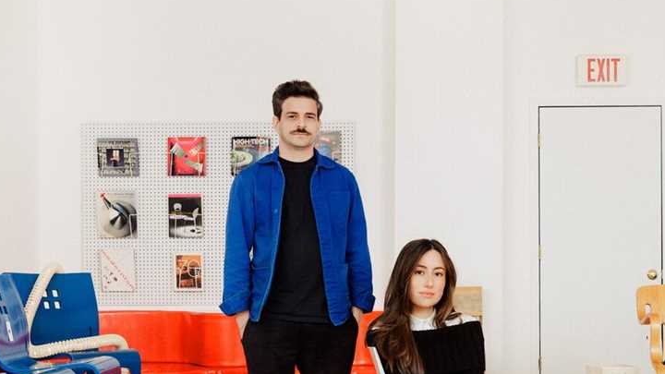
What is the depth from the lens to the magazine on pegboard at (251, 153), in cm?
655.1
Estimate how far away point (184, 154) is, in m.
6.56
